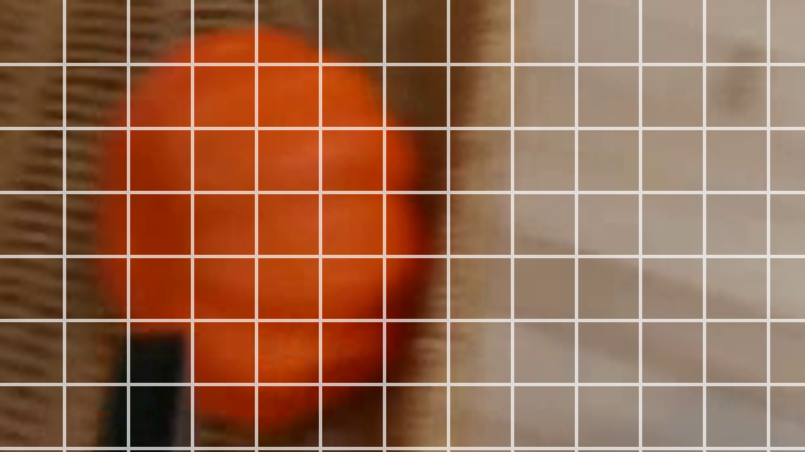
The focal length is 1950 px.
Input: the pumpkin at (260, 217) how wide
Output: Around 7.0 centimetres
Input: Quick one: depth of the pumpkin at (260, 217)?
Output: Around 38.3 centimetres
